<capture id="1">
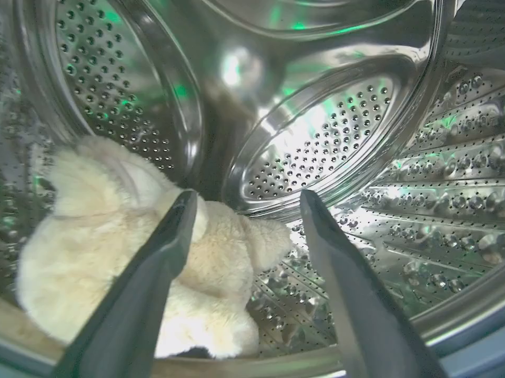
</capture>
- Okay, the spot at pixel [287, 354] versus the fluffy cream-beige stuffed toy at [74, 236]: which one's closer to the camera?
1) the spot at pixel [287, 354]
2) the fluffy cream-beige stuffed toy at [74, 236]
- 2
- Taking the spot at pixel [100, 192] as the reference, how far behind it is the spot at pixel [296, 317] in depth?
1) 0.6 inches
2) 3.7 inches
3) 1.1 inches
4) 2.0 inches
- 4
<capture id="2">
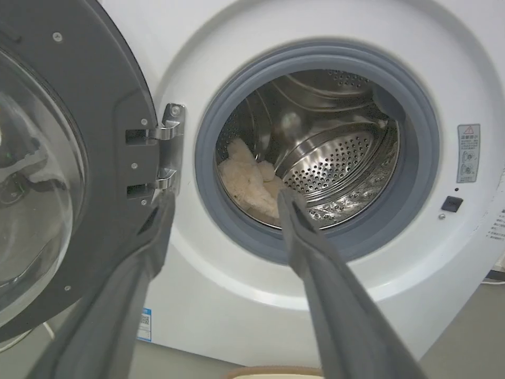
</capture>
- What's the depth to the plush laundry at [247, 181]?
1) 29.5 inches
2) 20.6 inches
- 2
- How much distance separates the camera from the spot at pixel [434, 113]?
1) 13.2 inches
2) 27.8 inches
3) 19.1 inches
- 1
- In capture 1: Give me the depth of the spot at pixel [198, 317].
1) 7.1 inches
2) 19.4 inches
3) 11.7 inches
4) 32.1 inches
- 1
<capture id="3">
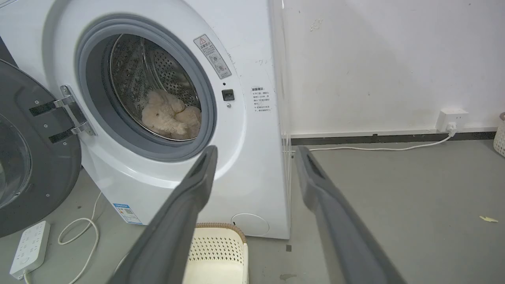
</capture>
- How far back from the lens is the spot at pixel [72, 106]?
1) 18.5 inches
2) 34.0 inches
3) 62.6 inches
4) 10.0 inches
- 1
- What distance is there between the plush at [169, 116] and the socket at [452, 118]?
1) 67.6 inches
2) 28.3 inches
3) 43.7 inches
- 3
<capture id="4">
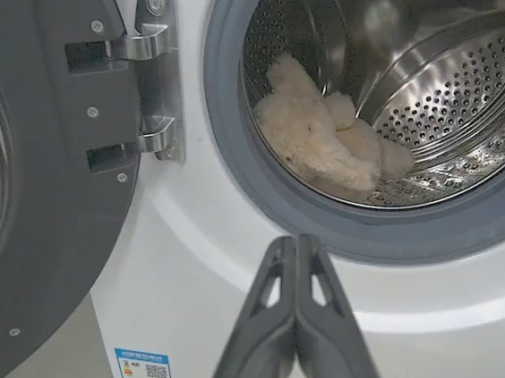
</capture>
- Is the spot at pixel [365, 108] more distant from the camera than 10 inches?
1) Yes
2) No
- 1
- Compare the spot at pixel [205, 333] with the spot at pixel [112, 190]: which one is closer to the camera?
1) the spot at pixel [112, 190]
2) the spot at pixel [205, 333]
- 1
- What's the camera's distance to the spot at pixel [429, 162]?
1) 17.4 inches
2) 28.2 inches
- 2
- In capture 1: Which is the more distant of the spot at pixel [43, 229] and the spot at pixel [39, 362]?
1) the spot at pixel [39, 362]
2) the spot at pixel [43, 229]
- 2
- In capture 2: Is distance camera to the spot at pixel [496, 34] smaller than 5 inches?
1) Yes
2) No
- 2
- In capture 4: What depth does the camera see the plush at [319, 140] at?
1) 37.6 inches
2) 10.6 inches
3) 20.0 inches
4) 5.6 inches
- 3
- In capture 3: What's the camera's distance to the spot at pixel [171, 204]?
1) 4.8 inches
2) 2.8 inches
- 2
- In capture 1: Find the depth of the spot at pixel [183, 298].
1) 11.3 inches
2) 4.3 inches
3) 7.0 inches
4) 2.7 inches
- 3
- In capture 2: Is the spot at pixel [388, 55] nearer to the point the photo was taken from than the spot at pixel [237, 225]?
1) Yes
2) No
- 1
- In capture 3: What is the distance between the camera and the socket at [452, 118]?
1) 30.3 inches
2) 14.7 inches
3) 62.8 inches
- 1
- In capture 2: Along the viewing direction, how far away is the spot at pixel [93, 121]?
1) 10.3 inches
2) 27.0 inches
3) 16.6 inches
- 1
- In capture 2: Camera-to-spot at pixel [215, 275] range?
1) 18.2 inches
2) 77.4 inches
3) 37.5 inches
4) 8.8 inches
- 1
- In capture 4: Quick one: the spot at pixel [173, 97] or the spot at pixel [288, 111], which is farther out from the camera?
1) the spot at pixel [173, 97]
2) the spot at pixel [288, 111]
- 2
